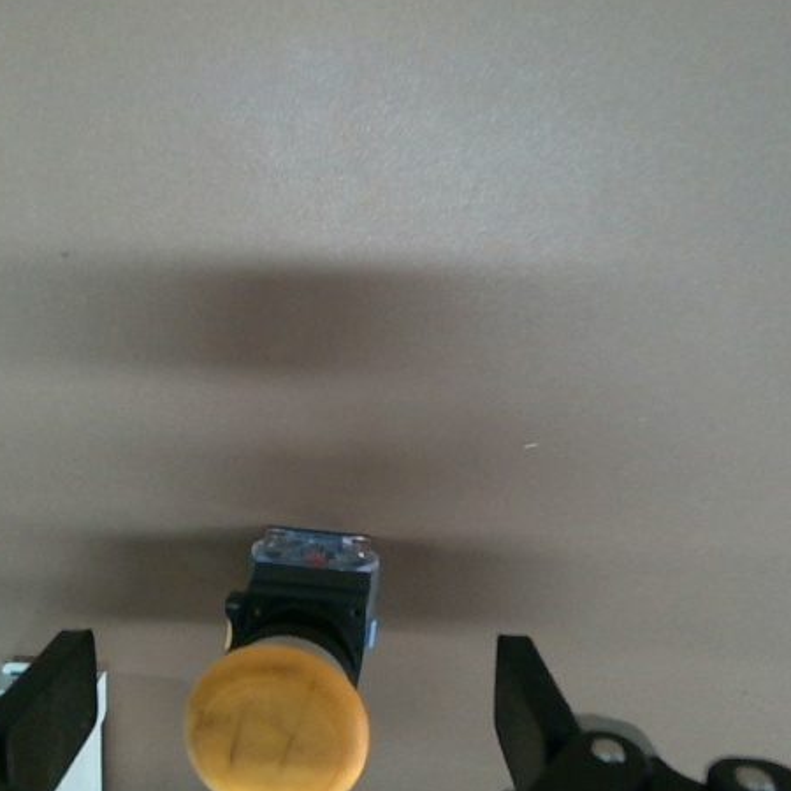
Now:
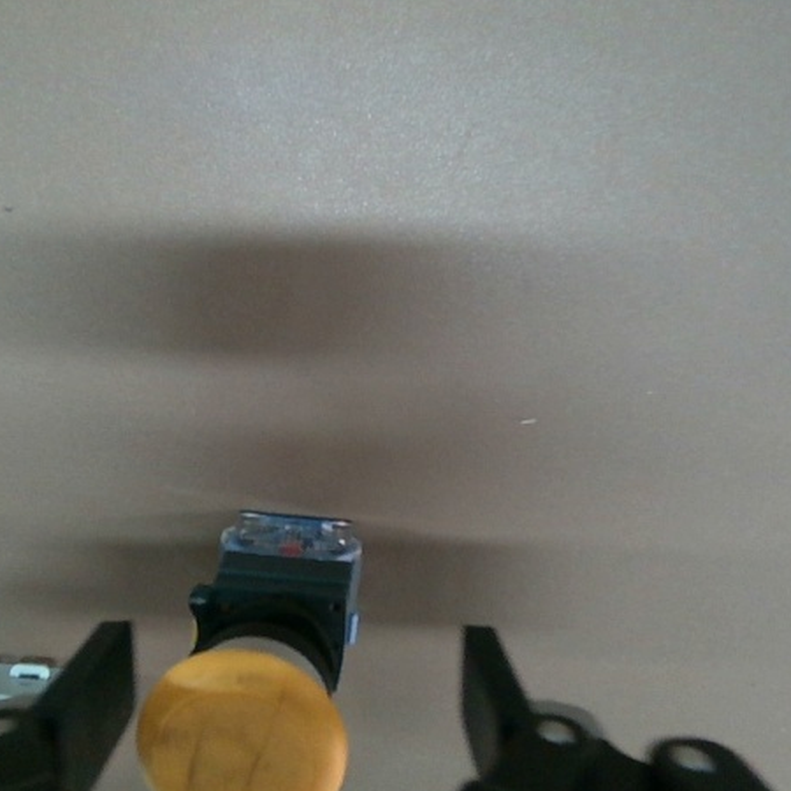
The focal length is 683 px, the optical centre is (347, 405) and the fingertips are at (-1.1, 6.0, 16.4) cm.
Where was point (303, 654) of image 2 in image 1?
[329, 651]
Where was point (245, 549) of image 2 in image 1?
[273, 560]
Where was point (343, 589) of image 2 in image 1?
[363, 597]
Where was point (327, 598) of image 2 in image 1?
[349, 604]
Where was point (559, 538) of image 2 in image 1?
[565, 551]
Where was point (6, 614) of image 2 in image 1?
[51, 620]
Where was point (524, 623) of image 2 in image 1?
[534, 626]
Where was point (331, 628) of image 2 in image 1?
[352, 631]
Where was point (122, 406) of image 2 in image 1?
[155, 426]
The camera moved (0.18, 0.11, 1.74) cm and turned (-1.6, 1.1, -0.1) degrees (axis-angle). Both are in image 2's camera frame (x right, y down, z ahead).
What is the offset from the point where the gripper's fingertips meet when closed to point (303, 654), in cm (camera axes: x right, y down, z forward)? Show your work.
In image 1: (329, 651)
Lens distortion: small
Corrected for the turn = (329, 651) rotated by (1.6, -1.1, 0.1) degrees = (316, 630)
Shift in y = 630 - 654 = -24 px
Pixels from centre = 630 - 405 = 225 px
Depth = (focal length × move down - pixels from centre × move ahead) / shift = (683 × 0.11 - 225 × 1.74) / (-24) = (75.13 - 391.5) / (-24) = -316.37 / (-24) = 13.2 cm
Right of the camera = (x - centre x) × depth / focal length = (303 - 347) × 13.2 / 683 = -0.9 cm
Down from the camera = (y - centre y) × depth / focal length = (654 - 405) × 13.2 / 683 = 4.8 cm
Offset = (right, down, depth) - fingertips = (-0.9, 4.8, 13.2) - (-1.1, 6.0, 16.4) = (0.2, -1.2, -3.2) cm
Would closing now pinch that exact spot? maybe
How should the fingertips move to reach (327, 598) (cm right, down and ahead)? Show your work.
In image 1: (349, 604)
Lens distortion: small
Corrected for the turn = (349, 604) rotated by (1.6, -1.1, 0.1) degrees = (336, 583)
Shift in y = 583 - 598 = -15 px
Pixels from centre = 583 - 405 = 178 px
Depth = (focal length × move down - pixels from centre × move ahead) / shift = (683 × 0.11 - 178 × 1.74) / (-15) = (75.13 - 309.72) / (-15) = -234.59 / (-15) = 15.6 cm
Right of the camera = (x - centre x) × depth / focal length = (327 - 347) × 15.6 / 683 = -0.5 cm
Down from the camera = (y - centre y) × depth / focal length = (598 - 405) × 15.6 / 683 = 4.4 cm
Offset = (right, down, depth) - fingertips = (-0.5, 4.4, 15.6) - (-1.1, 6.0, 16.4) = (0.6, -1.6, -0.8) cm
Would closing now pinch that exact spot? maybe
